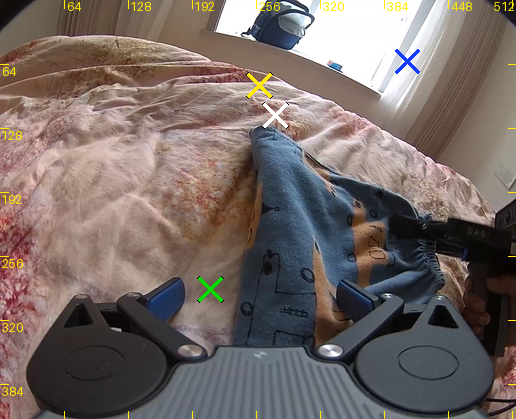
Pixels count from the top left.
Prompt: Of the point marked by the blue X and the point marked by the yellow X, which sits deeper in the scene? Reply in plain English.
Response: The point marked by the blue X is further away.

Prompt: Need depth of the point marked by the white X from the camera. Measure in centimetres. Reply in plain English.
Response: Somewhere near 32.1 centimeters.

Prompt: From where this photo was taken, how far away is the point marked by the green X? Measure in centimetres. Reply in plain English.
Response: It's 14.6 centimeters away.

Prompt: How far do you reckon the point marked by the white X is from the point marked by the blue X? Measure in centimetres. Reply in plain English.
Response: Looks like 155.0 centimeters.

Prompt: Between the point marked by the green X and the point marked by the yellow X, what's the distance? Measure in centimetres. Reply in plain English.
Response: ~37.4 centimeters

